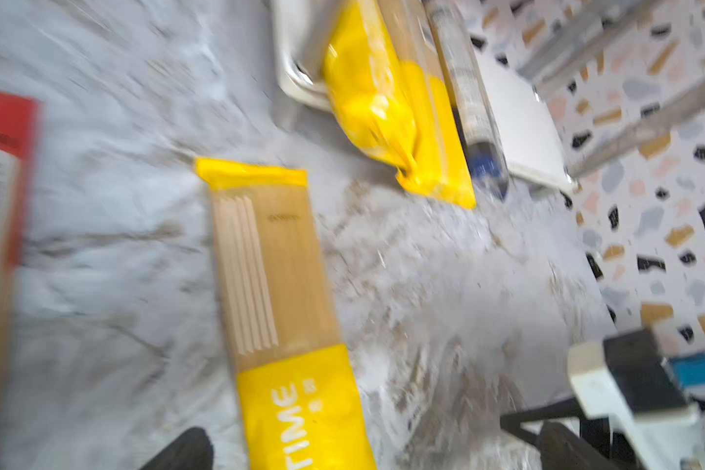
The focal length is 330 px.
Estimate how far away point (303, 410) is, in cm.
22.1
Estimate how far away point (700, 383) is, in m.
0.16
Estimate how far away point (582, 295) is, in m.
0.56
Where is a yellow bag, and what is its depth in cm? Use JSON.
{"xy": [371, 107], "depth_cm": 24.1}
